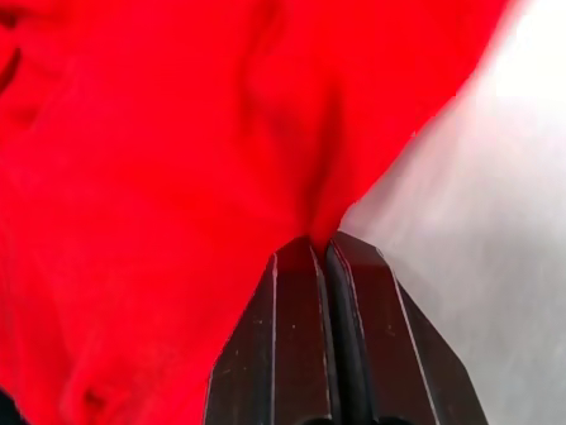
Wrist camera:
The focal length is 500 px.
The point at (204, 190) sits 11.3 cm from the camera.
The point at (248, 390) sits 5.9 cm from the camera.
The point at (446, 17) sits 8.0 cm from the camera.
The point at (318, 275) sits 7.4 cm from the camera.
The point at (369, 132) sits 8.9 cm from the camera.
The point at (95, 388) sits 14.0 cm from the camera.
